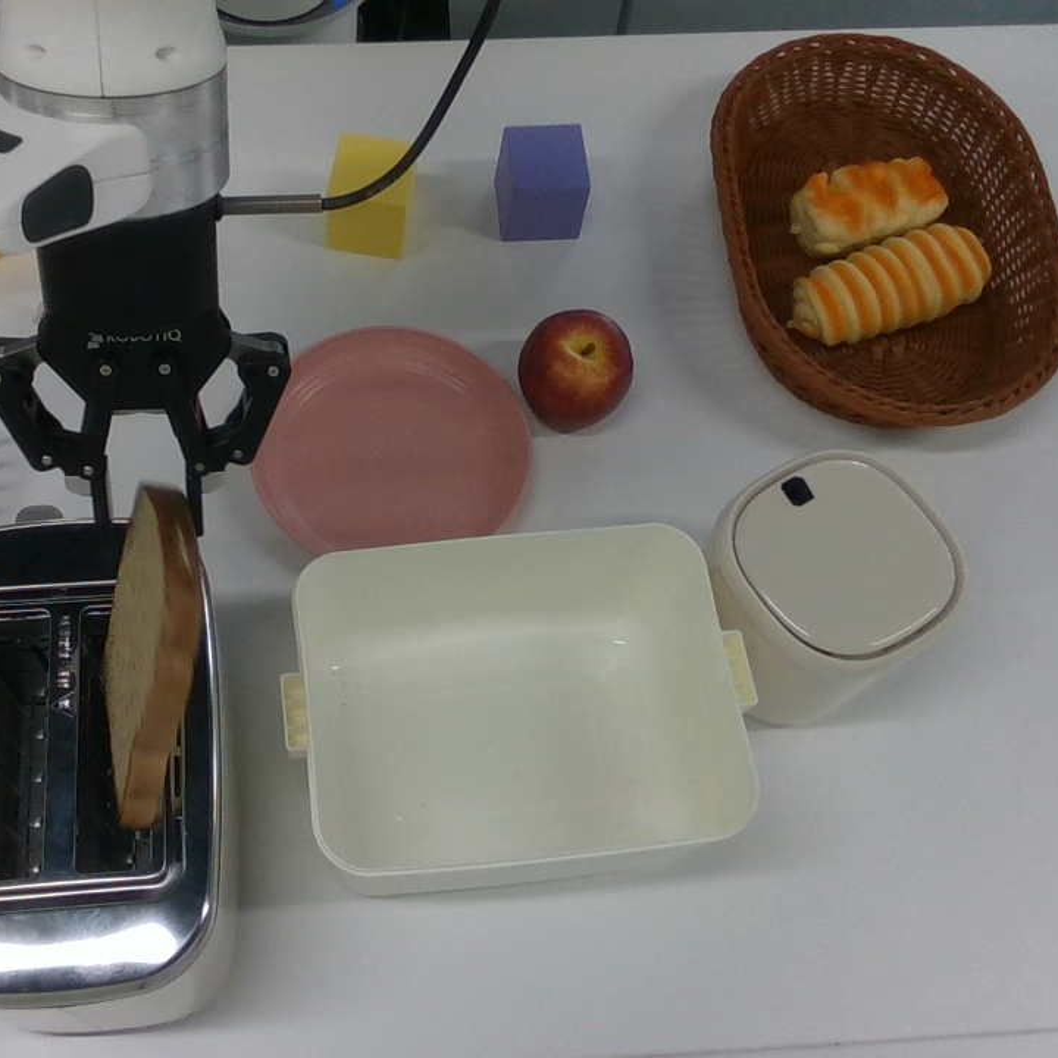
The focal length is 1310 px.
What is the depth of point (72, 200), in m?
0.472
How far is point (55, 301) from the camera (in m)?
0.536
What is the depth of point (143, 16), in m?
0.456
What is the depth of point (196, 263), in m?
0.532
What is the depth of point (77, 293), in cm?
52.5
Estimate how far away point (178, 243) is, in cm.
51.9
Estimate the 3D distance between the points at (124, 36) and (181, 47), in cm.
2.2
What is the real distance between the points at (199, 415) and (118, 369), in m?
0.045
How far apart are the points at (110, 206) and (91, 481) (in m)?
0.162
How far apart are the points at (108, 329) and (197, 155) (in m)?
0.082
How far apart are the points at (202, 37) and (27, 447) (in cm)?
20.6
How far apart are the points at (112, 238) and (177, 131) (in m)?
0.051
